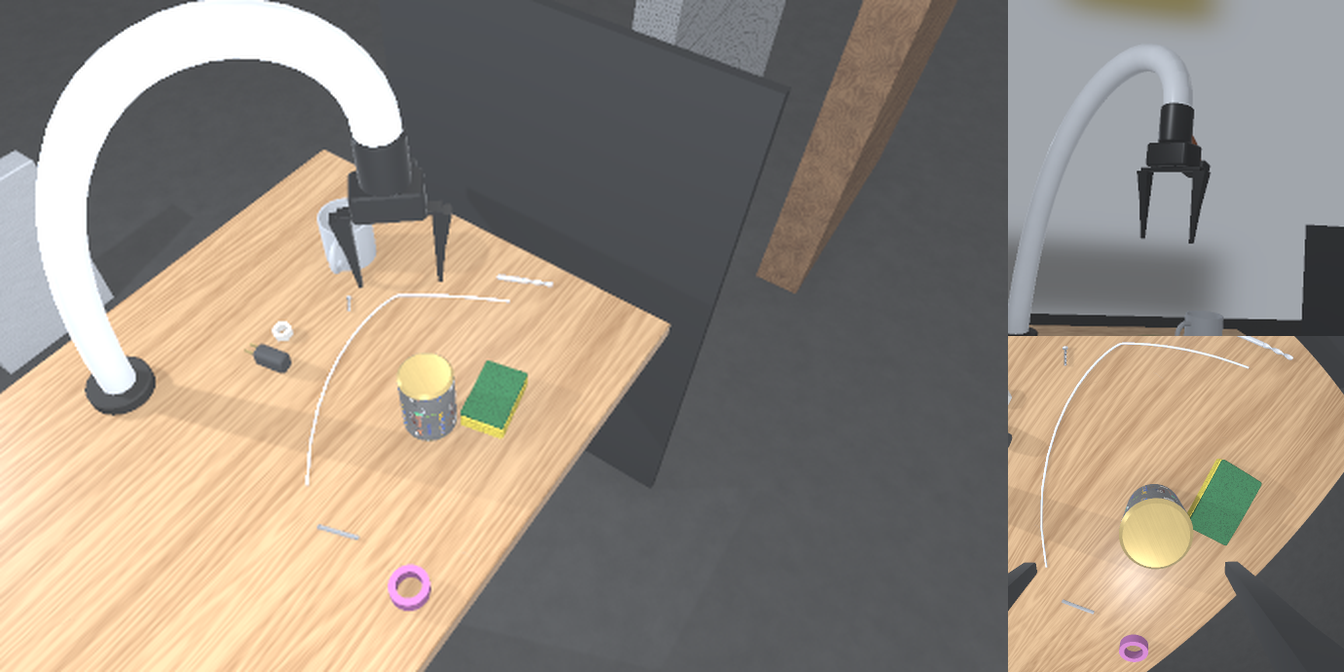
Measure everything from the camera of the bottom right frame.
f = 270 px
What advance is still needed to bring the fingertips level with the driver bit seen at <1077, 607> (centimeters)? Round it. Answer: about 25 centimeters
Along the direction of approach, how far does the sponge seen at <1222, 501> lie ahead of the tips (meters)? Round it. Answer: about 0.22 meters
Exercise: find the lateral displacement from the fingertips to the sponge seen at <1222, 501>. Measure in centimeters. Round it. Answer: 10 centimeters right
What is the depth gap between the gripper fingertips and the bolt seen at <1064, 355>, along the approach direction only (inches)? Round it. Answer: about 9 inches
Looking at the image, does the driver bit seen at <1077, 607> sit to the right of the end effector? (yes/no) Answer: no
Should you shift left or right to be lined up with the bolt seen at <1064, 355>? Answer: left
